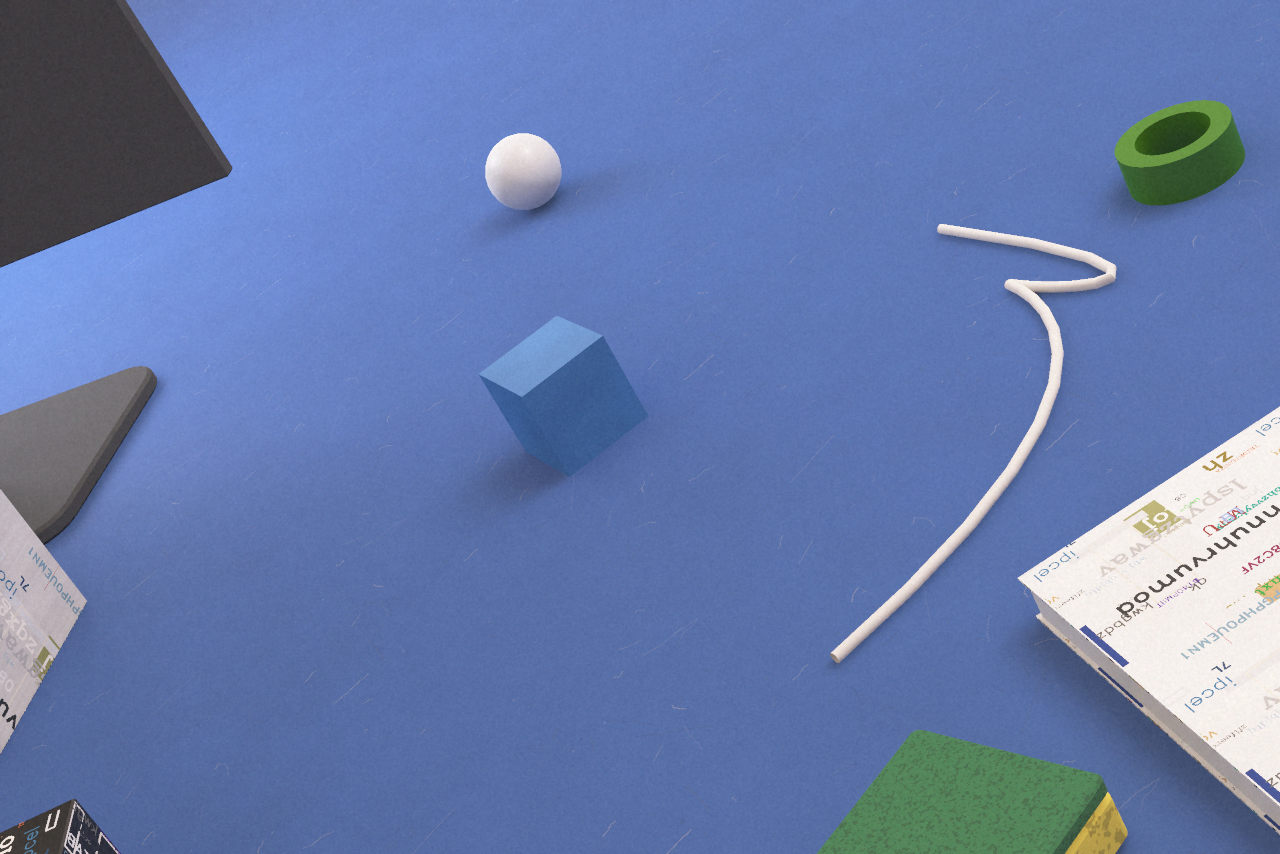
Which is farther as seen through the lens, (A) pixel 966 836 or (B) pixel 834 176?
(B) pixel 834 176

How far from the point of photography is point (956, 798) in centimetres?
56.9

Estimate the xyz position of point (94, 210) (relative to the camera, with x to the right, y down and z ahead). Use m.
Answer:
(-0.281, -0.111, 1.037)

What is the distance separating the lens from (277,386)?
1103mm

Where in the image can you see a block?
(564, 395)

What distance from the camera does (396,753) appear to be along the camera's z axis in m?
0.762

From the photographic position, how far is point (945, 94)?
1012 millimetres

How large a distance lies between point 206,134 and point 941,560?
1.584 ft

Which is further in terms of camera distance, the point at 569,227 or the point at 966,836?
the point at 569,227

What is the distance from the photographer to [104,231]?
4.901 ft

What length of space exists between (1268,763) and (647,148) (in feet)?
2.195

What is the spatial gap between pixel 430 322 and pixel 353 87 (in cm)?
47.6

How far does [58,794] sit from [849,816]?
0.411m

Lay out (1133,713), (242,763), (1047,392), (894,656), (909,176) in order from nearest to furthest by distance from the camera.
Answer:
(1133,713)
(894,656)
(1047,392)
(242,763)
(909,176)

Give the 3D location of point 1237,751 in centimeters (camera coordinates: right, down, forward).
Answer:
(16.1, 8.8, 54.4)

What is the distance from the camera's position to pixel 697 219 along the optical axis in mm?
1027

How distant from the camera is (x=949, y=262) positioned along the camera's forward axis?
2.859 feet

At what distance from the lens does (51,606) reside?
0.967 meters
